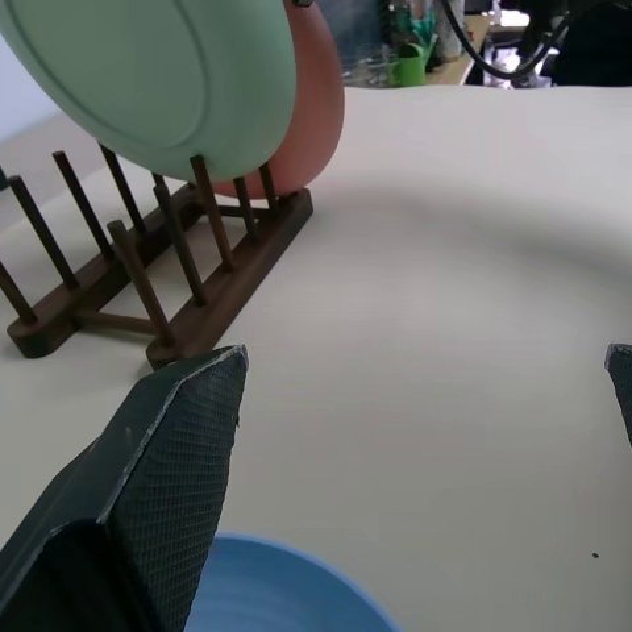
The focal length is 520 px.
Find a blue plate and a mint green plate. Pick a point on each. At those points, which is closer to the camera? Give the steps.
Blue plate: at (261, 585), depth ≈ 18.9 cm
Mint green plate: at (170, 79), depth ≈ 27.0 cm
Depths: 18.9 < 27.0
Closer to the camera: blue plate
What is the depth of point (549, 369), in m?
0.281
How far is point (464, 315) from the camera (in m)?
0.322
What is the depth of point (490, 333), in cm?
30.7
